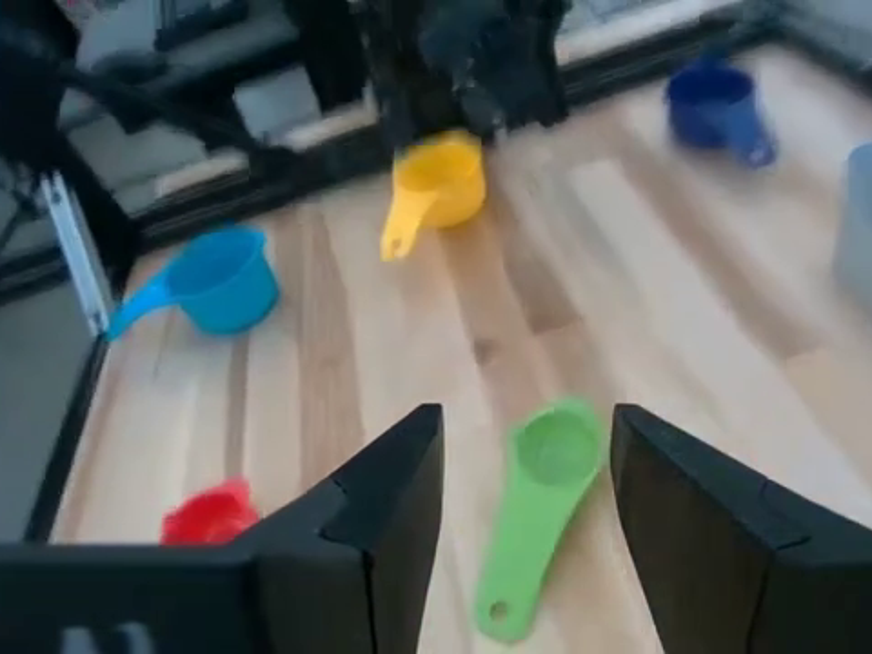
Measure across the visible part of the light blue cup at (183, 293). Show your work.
True size ≈ 12.9 cm
Edges: (116, 312), (270, 270)
Size in pixels = √((270 - 116)² + (312 - 270)²) = 160 px
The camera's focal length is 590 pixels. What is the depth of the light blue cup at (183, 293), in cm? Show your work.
Distance from the camera = focal length · true size / size in pixels = 590 · 12.9 / 160 = 47.6 cm
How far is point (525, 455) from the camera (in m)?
0.34
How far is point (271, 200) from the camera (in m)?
0.62
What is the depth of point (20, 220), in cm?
275.3
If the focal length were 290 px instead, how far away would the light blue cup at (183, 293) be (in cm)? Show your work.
Distance from the camera = focal length · true size / size in pixels = 290 · 12.9 / 160 = 23.4 cm
